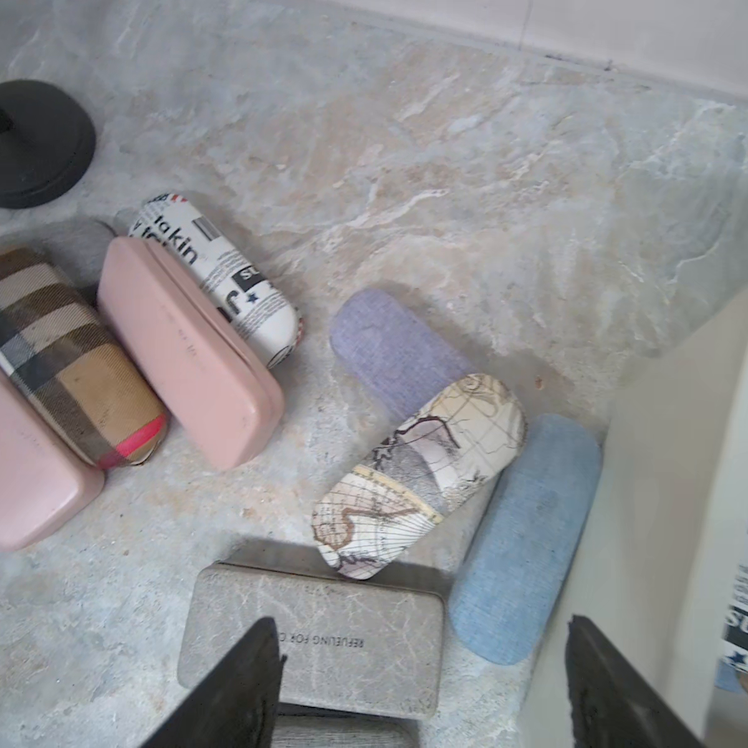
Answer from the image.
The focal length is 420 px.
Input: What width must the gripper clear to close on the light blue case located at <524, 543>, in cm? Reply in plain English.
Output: Somewhere near 6.2 centimeters.
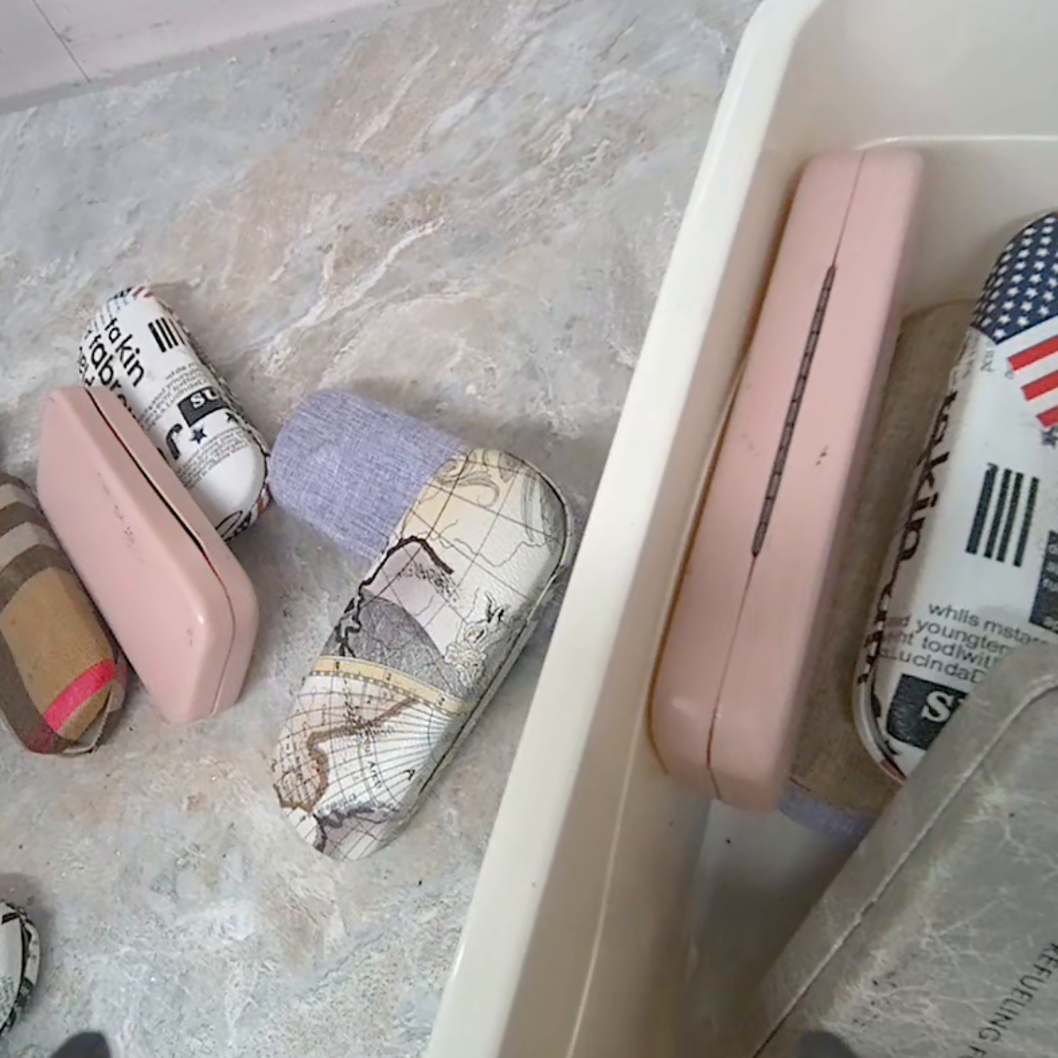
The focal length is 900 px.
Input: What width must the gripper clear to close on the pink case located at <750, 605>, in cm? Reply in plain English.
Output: Somewhere near 3.2 centimeters.
